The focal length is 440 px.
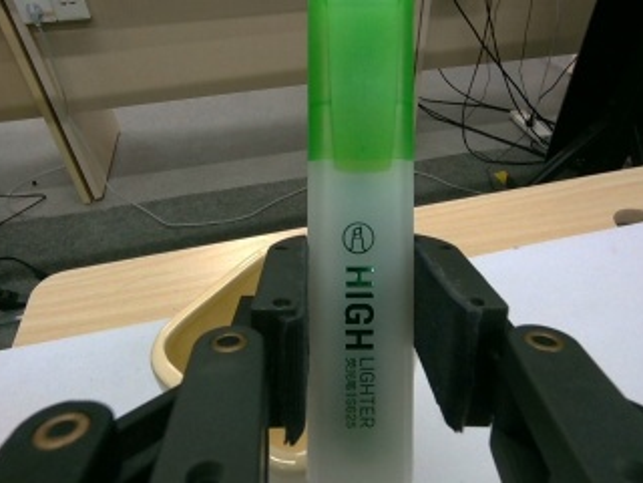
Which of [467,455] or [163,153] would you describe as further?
[163,153]

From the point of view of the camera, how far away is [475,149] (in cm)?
178.7

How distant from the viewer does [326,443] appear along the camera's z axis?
91 millimetres

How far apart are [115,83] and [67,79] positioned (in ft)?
0.444

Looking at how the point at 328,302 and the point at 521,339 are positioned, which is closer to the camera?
the point at 521,339

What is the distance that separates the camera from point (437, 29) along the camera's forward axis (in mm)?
1449

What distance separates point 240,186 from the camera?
64.74 inches

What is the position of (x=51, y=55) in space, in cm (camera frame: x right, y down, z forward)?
(-79.3, -54.5, 127.3)

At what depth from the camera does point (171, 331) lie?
167 millimetres

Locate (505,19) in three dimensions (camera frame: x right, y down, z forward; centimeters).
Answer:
(61.4, -74.2, 144.5)

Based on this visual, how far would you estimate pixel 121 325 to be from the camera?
0.336 metres

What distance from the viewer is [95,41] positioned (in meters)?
1.274

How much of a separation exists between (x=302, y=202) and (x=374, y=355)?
1.479 metres

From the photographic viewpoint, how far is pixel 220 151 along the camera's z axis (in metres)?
1.832

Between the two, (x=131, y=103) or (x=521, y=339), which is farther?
(x=131, y=103)

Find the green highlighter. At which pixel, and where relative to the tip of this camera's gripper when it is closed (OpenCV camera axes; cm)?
(360,250), offset (-0.2, -0.6, -2.5)

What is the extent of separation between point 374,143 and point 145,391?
0.804ft

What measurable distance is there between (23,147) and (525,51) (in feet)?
6.792
